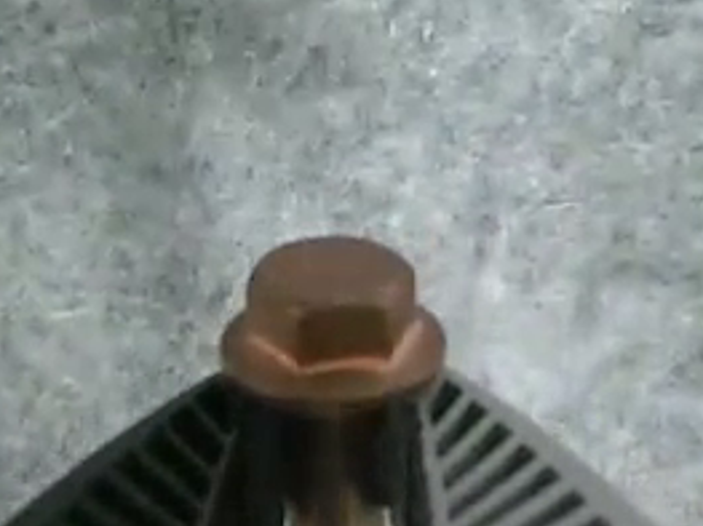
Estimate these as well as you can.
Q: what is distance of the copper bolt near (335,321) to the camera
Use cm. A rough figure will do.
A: 12 cm
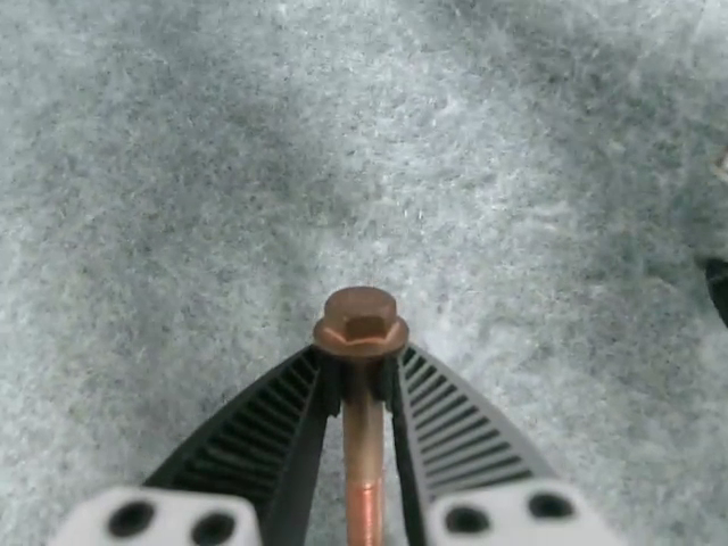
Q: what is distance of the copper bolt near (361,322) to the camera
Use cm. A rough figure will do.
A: 12 cm
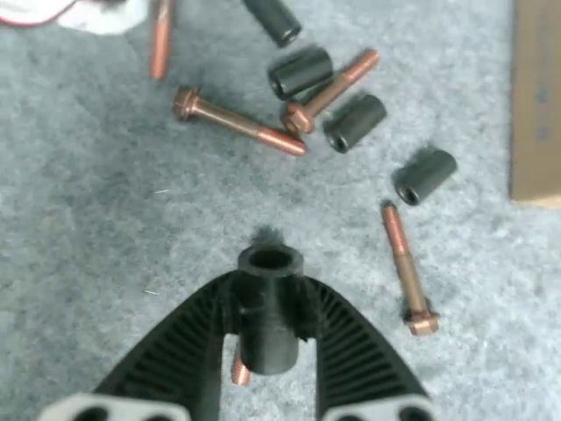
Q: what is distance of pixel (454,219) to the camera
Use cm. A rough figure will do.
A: 24 cm
